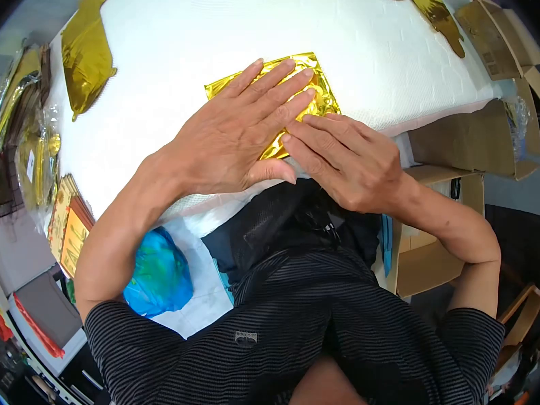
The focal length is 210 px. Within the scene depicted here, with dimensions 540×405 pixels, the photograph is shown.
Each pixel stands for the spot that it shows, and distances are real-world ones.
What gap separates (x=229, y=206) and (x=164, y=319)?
1094 mm

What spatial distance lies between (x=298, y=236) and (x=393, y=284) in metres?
0.45

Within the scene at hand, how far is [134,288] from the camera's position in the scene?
2.686ft

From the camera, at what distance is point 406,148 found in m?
0.79

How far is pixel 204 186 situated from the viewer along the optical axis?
7.94 inches

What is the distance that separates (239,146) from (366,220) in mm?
363

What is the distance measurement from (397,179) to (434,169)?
85.3 centimetres

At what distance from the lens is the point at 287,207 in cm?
41.2

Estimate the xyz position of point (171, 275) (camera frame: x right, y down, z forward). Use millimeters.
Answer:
(-448, 329, 843)

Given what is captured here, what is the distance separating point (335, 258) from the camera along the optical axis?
34.6 cm

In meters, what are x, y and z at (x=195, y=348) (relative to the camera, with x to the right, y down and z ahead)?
(-0.084, 0.165, 0.185)

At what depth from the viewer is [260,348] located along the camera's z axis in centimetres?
19.7

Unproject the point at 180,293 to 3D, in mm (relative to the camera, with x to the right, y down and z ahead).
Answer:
(-432, 433, 879)

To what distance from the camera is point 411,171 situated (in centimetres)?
78.9

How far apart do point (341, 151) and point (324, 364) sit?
7.72 inches

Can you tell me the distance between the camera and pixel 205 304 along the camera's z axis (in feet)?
3.30

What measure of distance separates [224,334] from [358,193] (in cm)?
21.7

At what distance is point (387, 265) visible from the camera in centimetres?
57.0
